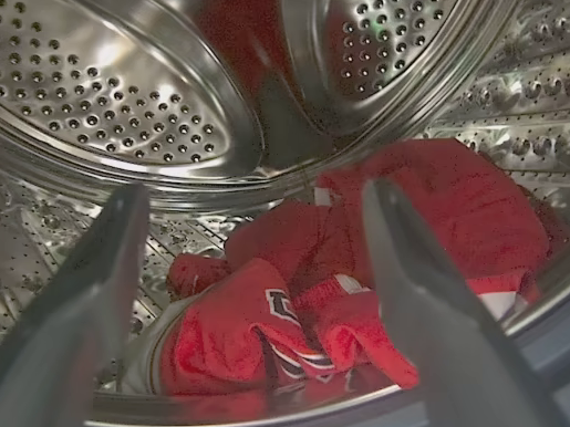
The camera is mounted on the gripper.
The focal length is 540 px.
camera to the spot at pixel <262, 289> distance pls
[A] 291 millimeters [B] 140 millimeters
A

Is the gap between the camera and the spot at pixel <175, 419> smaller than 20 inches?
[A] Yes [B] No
A

